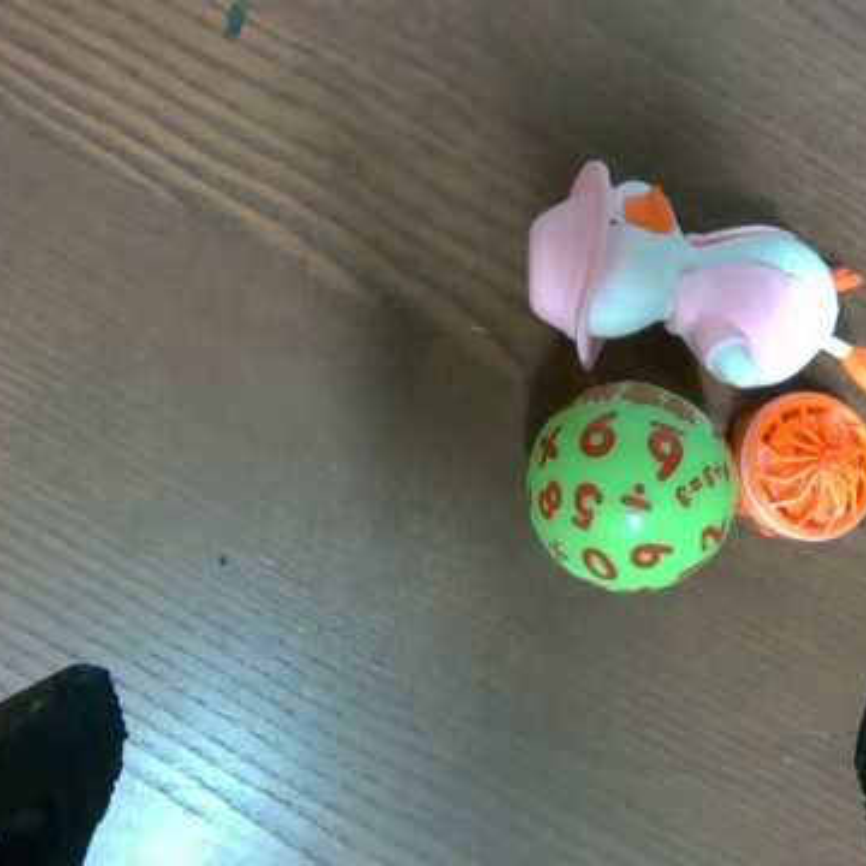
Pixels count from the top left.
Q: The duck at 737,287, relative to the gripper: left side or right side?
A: Right.
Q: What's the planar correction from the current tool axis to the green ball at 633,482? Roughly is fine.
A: Right: 0.04 m / down: 0.04 m.
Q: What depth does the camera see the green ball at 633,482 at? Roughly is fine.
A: Roughly 0.22 m.
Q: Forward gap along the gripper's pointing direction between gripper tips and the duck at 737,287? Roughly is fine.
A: Roughly 0.17 m.
